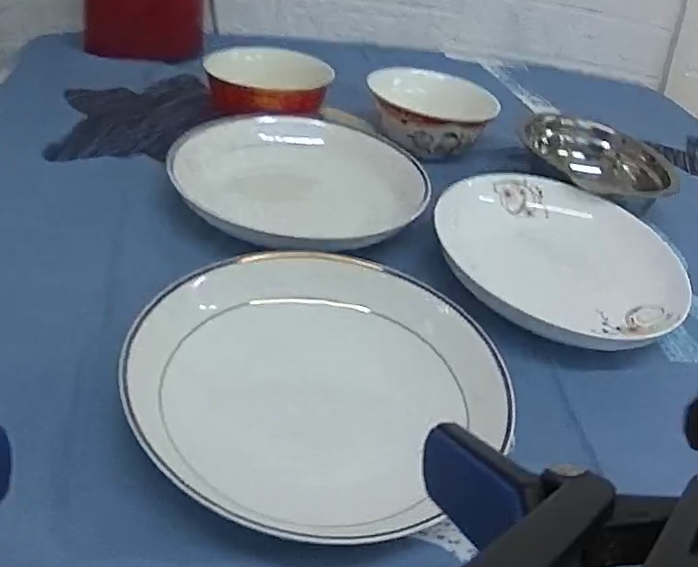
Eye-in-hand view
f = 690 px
Of the two, the point at (40, 124) and the point at (53, 340), which is closest to the camera?
Answer:
The point at (53, 340).
Of the two, the point at (396, 485) and the point at (549, 416), which is closest to the camera?
Answer:
The point at (396, 485).
Of the two, the point at (647, 393) and the point at (666, 65), which is closest to the camera?
Answer:
The point at (647, 393).
What is the distance between the camera and the point at (369, 332)? Roughly is fine.
Answer:
Approx. 14 in.
Could you work out the distance between the point at (53, 340) and the point at (647, 393)? Roughly is fine.
Answer:
Approx. 13 in.
